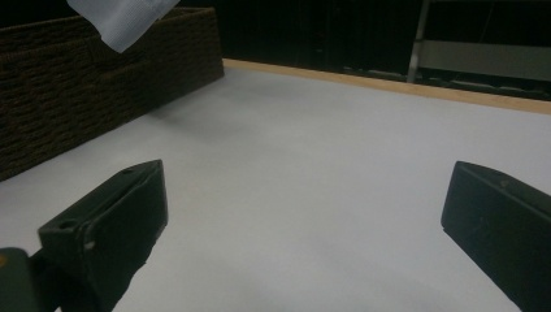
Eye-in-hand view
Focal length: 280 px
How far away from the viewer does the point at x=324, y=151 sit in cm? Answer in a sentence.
I'd say 31.7 cm.
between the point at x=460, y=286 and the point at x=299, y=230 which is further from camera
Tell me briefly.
the point at x=299, y=230
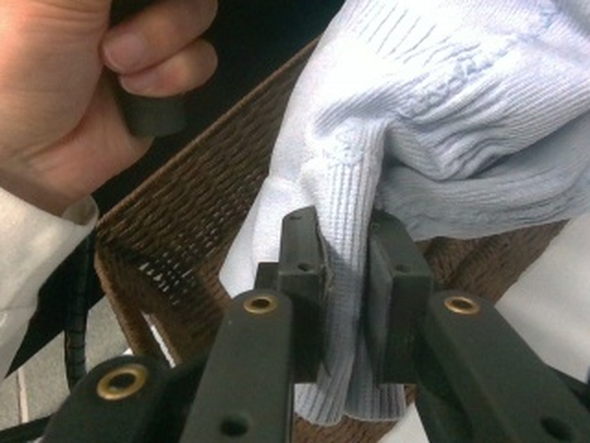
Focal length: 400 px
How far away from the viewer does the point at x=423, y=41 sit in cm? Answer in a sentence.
I'd say 9.2 cm.
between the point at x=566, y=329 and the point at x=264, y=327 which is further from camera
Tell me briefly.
the point at x=566, y=329
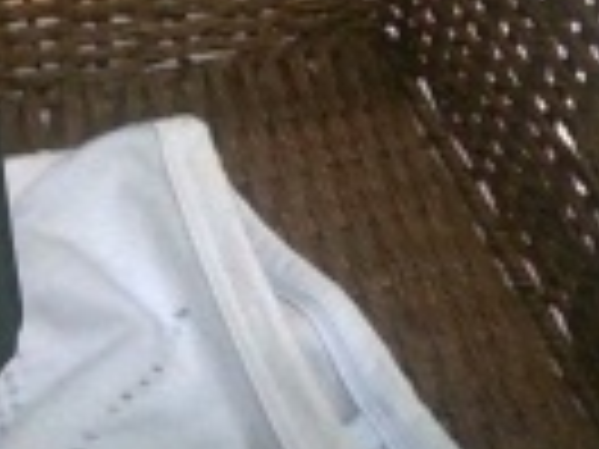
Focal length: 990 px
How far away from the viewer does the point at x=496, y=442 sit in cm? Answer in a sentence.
I'd say 27.8 cm.
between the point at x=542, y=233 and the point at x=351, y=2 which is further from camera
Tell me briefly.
the point at x=351, y=2
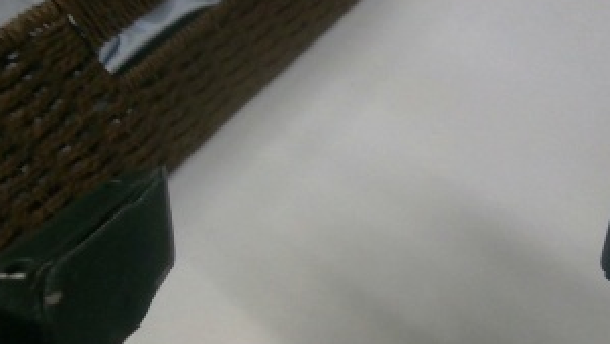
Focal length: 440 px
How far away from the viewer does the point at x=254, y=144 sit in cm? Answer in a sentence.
I'd say 28.0 cm.
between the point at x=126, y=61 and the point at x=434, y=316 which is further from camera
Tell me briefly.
the point at x=126, y=61
